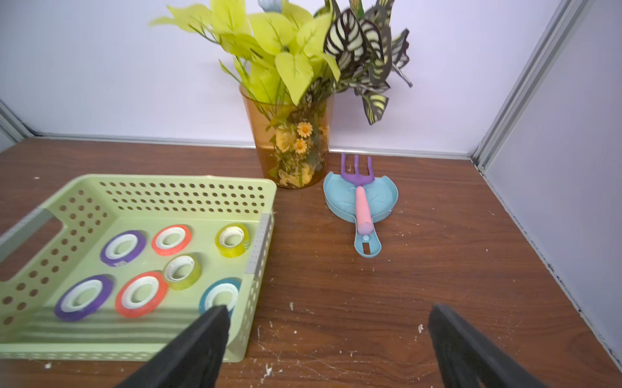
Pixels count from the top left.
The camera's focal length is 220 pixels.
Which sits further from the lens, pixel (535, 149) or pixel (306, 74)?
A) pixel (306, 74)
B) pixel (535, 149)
B) pixel (535, 149)
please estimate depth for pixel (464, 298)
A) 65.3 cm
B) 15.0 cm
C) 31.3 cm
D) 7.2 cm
C) 31.3 cm
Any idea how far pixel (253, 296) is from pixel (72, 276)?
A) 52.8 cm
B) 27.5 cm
B) 27.5 cm
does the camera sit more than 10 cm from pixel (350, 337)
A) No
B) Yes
B) Yes
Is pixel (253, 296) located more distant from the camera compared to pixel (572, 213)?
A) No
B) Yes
A) No
